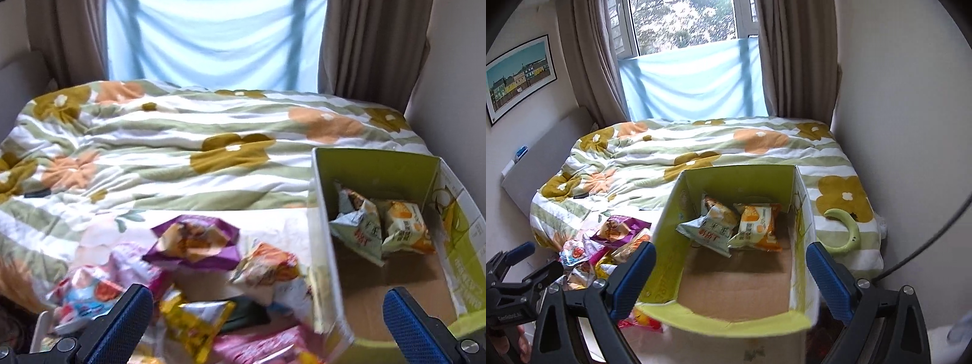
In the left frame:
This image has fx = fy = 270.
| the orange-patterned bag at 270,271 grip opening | 0.075 metres. |
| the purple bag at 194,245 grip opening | 0.077 metres. |
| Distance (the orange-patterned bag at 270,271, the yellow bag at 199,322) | 0.111 metres. |
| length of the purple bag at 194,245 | 0.116 metres. |
